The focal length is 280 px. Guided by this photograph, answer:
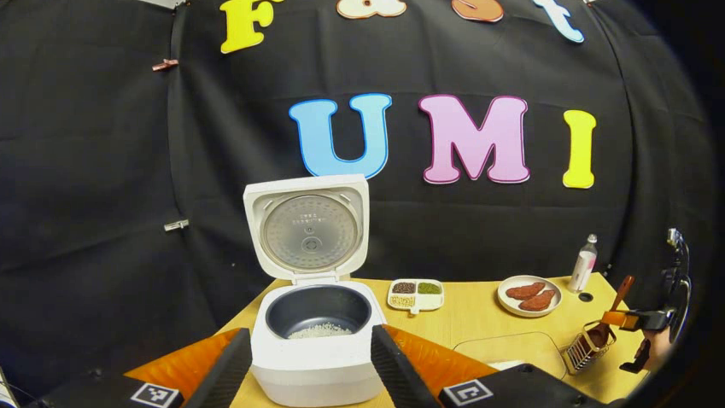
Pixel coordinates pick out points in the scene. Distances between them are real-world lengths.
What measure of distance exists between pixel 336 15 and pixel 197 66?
569 mm

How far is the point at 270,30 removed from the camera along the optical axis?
2.424 ft

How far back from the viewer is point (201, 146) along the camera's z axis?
0.86 meters

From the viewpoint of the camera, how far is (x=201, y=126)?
0.84 metres

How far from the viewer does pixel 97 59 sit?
44.7cm

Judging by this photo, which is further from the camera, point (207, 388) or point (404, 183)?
point (404, 183)

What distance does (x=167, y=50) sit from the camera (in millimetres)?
750

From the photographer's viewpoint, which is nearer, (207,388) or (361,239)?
(207,388)

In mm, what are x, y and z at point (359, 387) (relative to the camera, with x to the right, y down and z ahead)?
(15, 308, 324)

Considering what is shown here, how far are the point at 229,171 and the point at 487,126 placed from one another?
2.903 ft

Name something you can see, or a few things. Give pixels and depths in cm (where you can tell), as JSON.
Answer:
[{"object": "wire chopstick holder", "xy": [579, 352]}, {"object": "wooden spoon", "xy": [615, 304]}, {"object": "white rice cooker", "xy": [315, 372], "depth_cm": 29.4}]

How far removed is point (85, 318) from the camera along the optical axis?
1.401 feet

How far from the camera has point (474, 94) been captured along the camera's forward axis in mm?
724

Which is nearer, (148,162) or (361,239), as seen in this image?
(361,239)

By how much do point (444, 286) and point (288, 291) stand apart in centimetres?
49.3

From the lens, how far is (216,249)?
96.0 centimetres

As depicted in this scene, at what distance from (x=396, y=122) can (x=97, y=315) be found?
3.891 feet

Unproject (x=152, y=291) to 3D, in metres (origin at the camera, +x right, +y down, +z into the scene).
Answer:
(-0.735, 0.368, 0.719)
